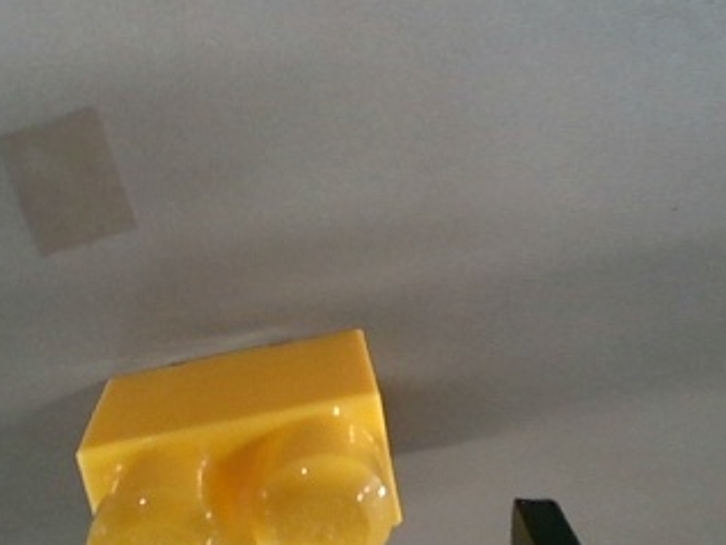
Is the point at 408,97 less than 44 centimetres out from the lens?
Yep.
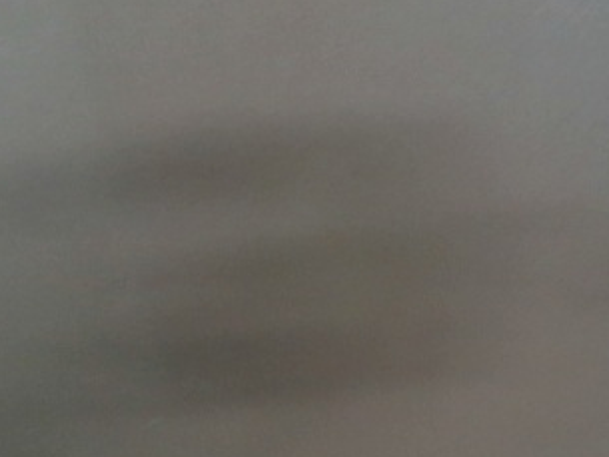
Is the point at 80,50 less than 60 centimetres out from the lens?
Yep.
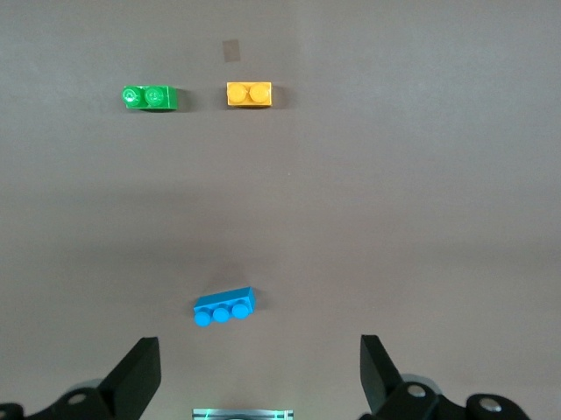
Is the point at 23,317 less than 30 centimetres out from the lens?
Nope.
